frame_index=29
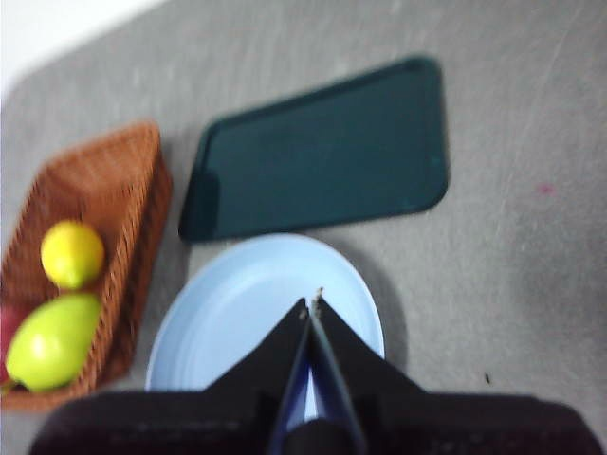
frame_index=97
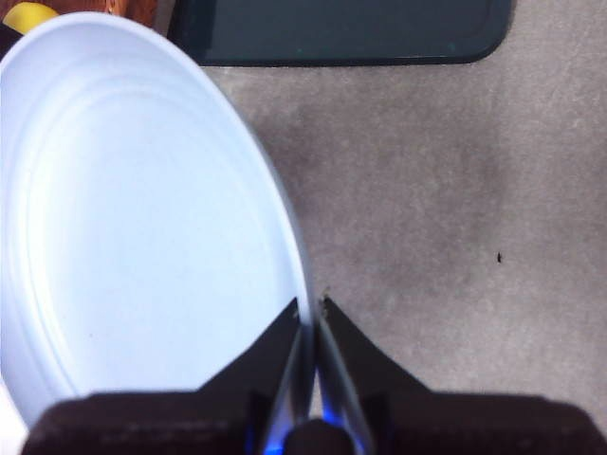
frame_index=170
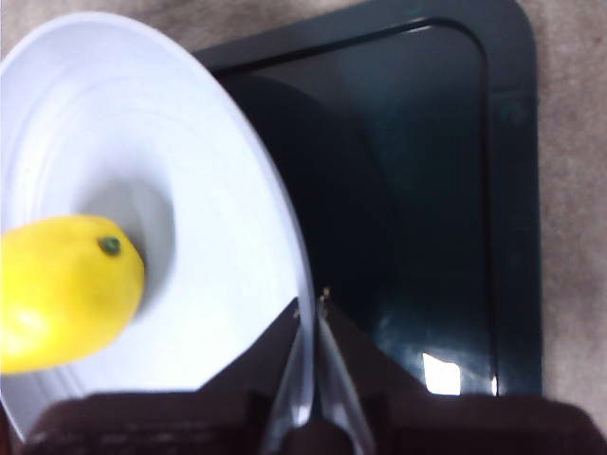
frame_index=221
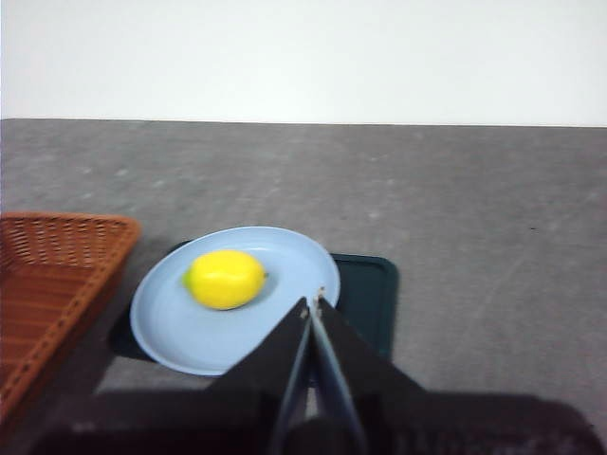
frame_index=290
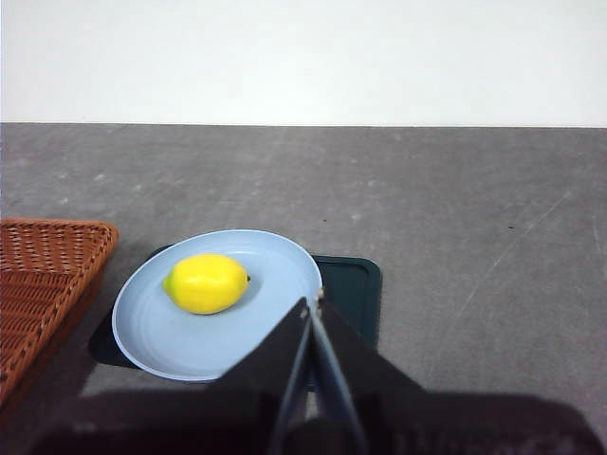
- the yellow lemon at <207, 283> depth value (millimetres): 392
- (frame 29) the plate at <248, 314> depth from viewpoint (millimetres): 364
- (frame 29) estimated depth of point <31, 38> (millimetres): 842
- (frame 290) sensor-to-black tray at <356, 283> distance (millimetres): 453
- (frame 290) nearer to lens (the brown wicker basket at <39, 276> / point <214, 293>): point <214, 293>
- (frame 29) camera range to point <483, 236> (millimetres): 301
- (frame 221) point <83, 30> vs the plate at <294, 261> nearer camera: plate at <294, 261>
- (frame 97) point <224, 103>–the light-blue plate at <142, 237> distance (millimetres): 89
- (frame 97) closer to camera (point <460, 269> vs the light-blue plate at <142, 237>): light-blue plate at <142, 237>
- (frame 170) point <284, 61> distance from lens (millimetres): 155
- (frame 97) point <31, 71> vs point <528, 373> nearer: point <31, 71>
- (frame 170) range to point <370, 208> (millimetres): 146
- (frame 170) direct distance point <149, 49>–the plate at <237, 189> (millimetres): 55
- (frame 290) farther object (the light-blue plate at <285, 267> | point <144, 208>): point <144, 208>
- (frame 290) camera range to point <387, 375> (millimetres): 85
